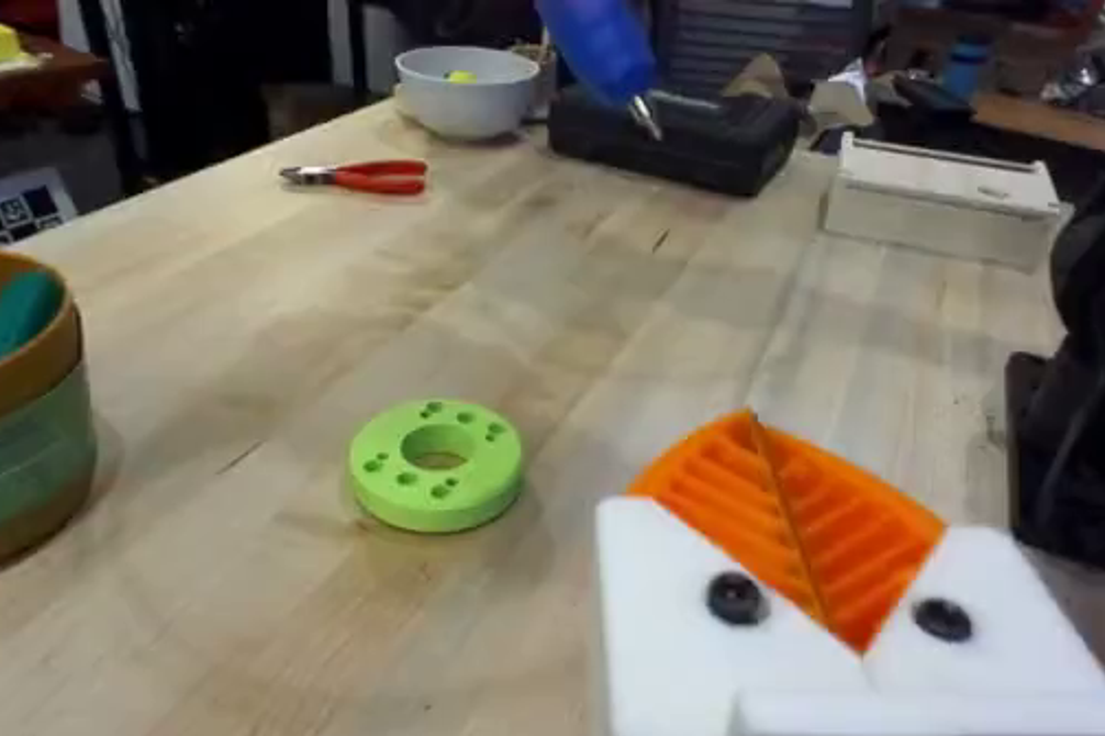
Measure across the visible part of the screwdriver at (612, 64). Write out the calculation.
Physical span ≈ 4.2 cm
Edges: (576, 77), (651, 52)
Span in pixels = √((651 − 576)² + (77 − 52)²) = 79 px
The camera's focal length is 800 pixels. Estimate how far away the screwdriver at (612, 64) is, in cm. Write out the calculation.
Depth = focal length × physical span / span in pixels = 800 × 4.2 / 79 = 42.5 cm
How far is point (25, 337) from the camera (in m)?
0.341
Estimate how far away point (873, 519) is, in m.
0.139
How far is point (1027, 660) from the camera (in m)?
0.103
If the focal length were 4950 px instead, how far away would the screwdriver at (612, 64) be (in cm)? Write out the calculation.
Depth = focal length × physical span / span in pixels = 4950 × 4.2 / 79 = 263.2 cm
